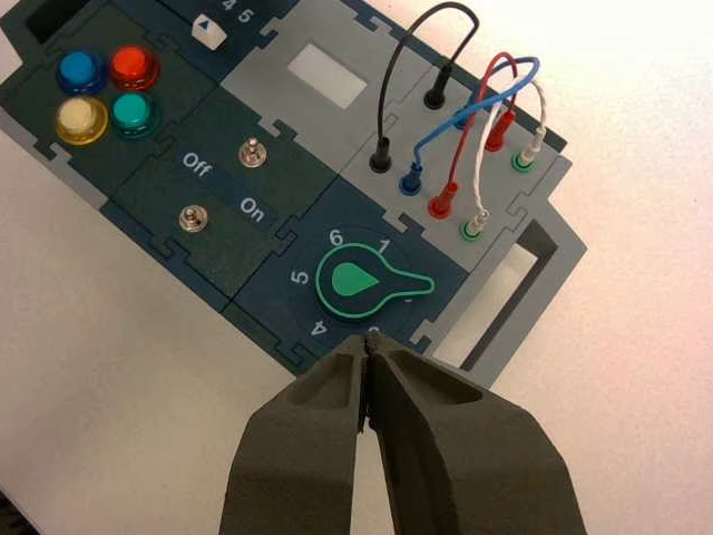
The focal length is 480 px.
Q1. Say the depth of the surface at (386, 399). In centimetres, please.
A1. 11.2 centimeters.

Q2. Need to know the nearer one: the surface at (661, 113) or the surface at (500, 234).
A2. The surface at (500, 234).

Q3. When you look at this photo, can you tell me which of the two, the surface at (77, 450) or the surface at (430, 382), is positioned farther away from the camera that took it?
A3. The surface at (77, 450).

